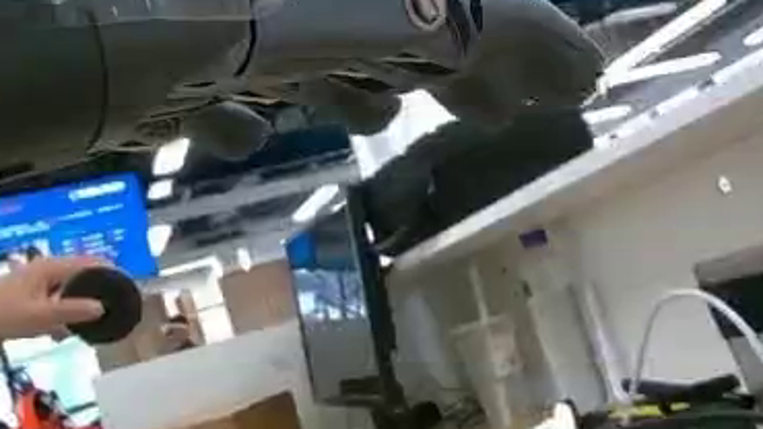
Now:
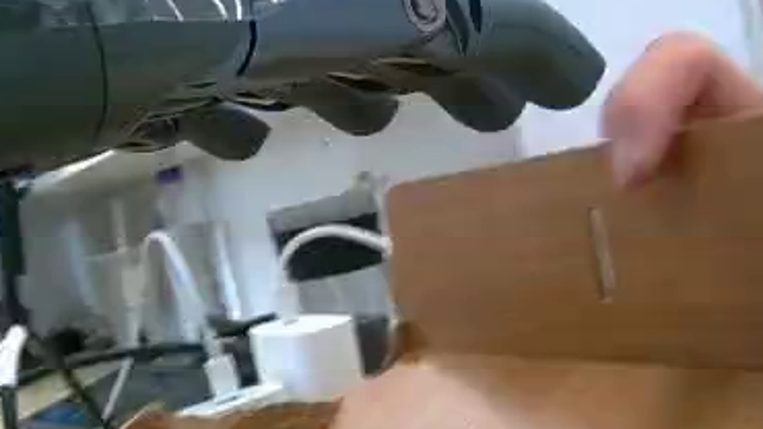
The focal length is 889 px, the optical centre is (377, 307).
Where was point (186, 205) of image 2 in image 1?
[553, 268]
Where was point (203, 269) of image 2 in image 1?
[573, 333]
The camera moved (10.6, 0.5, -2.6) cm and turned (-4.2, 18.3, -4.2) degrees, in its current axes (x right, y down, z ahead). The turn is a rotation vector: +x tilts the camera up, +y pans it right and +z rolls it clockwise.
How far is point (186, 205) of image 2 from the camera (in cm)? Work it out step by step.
Match in image 1: (553, 268)
Lens distortion: small
Corrected for the turn = (553, 268) rotated by (4.2, -18.3, 4.2) degrees = (271, 205)
Parallax in x = 271 - 186 = 85 px
Pixels from centre = 271 - 377 = -106 px
Depth = (focal length * move right - pixels from centre * move ahead) / parallax = (889 * 10.6 - (-106) * (-2.6)) / 85 = (9423.4 - 275.6) / 85 = 9147.8 / 85 = 107.6 cm
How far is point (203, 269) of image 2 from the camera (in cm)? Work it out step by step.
Match in image 1: (573, 333)
Lens distortion: small
Corrected for the turn = (573, 333) rotated by (4.2, -18.3, 4.2) degrees = (286, 271)
Parallax in x = 286 - 203 = 83 px
Pixels from centre = 286 - 377 = -91 px
Depth = (focal length * move right - pixels from centre * move ahead) / parallax = (889 * 10.6 - (-91) * (-2.6)) / 83 = (9423.4 - 236.6) / 83 = 9186.8 / 83 = 110.7 cm
